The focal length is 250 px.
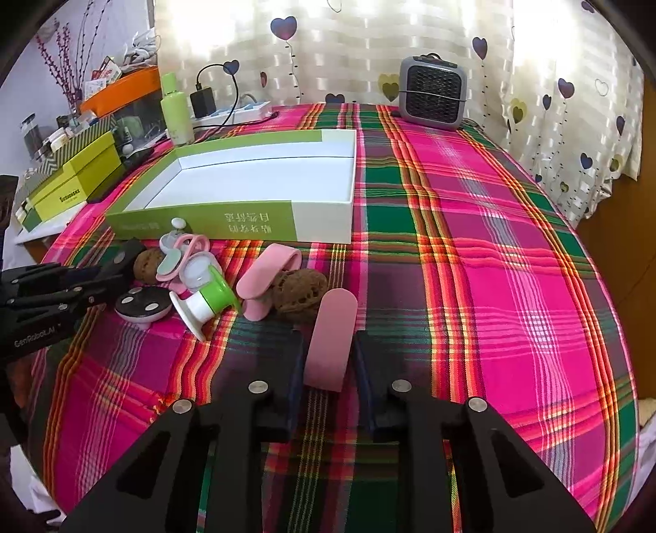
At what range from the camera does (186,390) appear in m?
0.112

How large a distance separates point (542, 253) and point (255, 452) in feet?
0.807

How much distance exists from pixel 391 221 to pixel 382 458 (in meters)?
0.161

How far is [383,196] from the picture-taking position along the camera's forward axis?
212 millimetres

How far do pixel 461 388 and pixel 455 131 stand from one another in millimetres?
441

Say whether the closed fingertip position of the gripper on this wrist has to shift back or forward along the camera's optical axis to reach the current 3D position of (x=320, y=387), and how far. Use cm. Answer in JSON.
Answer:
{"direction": "back", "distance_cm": 2.7}

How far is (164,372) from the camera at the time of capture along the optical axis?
118 mm

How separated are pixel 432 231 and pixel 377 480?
17.0 centimetres

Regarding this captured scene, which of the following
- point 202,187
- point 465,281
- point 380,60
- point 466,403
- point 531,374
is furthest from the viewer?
point 380,60

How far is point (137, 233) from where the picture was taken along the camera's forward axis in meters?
0.189

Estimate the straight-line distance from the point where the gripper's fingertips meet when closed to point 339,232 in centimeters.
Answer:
7.5

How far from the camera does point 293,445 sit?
9.6 cm

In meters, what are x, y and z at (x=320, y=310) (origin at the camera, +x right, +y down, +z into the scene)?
(-0.003, 0.016, 0.115)

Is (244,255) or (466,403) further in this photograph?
(244,255)

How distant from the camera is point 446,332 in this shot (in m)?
0.127

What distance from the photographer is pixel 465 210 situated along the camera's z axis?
0.199 meters

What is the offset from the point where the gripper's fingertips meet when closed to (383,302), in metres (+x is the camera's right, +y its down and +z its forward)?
(0.032, -0.020, 0.015)

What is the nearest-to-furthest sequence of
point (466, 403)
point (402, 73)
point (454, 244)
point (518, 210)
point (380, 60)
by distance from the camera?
point (466, 403) < point (454, 244) < point (518, 210) < point (402, 73) < point (380, 60)

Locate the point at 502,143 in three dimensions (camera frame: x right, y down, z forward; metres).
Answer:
(0.435, -0.325, 0.445)

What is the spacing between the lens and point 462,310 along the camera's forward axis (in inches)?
5.34

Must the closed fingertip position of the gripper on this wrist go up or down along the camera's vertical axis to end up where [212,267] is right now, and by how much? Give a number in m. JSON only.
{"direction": "up", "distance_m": 0.041}

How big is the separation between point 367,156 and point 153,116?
24.63 inches

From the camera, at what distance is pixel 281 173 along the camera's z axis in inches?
9.76

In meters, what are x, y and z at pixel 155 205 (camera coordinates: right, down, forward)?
(-0.197, -0.080, 0.236)

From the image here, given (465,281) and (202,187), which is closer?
(465,281)

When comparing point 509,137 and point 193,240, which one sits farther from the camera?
point 509,137

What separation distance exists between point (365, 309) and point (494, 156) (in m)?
0.345
